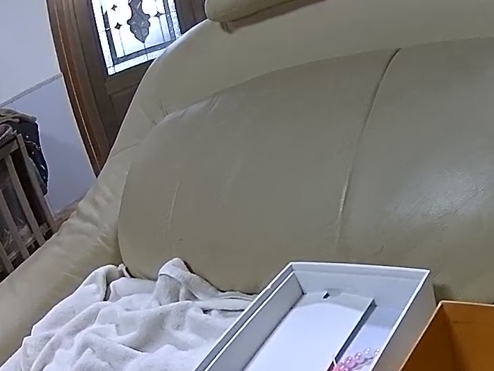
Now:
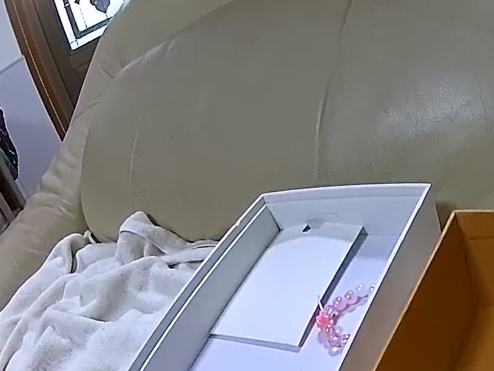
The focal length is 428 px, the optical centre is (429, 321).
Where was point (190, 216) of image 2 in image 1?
[222, 269]
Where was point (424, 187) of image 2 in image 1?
[424, 273]
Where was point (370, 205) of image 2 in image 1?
[380, 282]
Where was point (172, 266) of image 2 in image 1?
[205, 311]
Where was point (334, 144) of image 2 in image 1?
[353, 226]
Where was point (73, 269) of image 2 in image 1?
[106, 297]
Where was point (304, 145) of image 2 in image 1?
[328, 224]
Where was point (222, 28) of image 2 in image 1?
[261, 99]
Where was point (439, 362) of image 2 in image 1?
out of view
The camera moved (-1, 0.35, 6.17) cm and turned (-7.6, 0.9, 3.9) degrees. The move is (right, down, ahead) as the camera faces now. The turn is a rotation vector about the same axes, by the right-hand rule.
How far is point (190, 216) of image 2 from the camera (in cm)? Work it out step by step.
In image 1: (222, 269)
Lens distortion: too large to triangulate
Estimated depth: about 35.5 cm
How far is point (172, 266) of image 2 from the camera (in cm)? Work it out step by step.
In image 1: (205, 311)
Lens distortion: too large to triangulate
Estimated depth: about 33.5 cm
